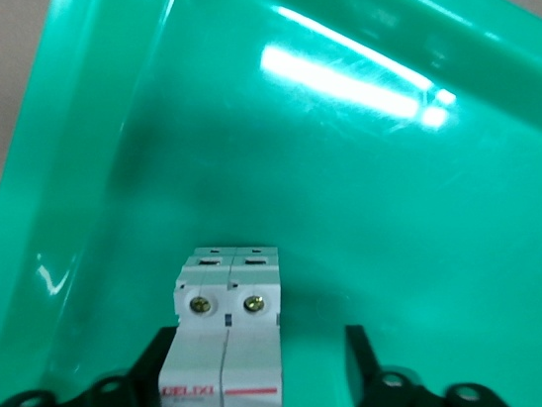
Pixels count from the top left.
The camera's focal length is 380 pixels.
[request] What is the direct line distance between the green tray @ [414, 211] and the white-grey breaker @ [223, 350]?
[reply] 9.7 cm
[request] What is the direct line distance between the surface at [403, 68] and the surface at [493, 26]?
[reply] 3.6 cm
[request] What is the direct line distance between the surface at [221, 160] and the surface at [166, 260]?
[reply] 5.0 cm
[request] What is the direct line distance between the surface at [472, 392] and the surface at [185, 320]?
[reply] 8.9 cm
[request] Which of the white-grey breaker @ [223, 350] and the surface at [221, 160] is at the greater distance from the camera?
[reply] the surface at [221, 160]
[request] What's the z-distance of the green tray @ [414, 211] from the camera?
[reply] 16.2 cm
